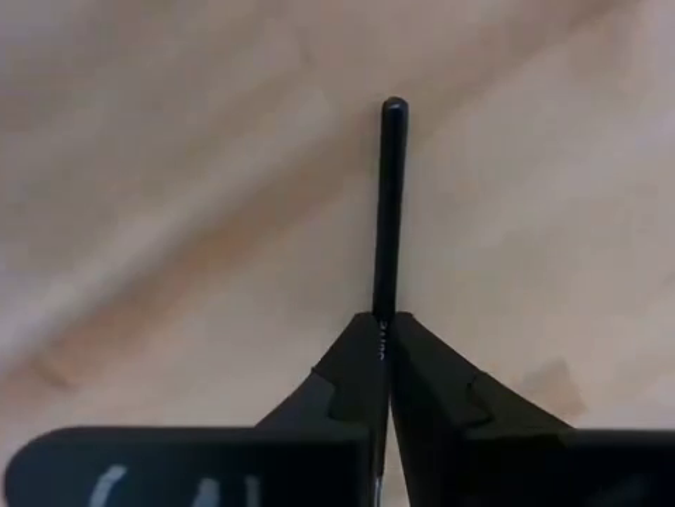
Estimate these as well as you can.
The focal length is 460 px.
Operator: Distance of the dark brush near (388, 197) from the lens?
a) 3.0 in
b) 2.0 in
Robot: a
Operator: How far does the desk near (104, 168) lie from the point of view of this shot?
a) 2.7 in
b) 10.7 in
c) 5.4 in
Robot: a
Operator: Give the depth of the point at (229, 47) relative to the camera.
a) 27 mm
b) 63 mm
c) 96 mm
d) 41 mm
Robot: b
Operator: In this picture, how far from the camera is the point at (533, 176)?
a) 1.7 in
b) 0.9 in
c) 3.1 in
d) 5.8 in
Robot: c
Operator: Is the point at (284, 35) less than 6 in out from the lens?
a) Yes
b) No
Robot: a
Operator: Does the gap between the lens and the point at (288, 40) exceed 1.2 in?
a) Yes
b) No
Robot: a
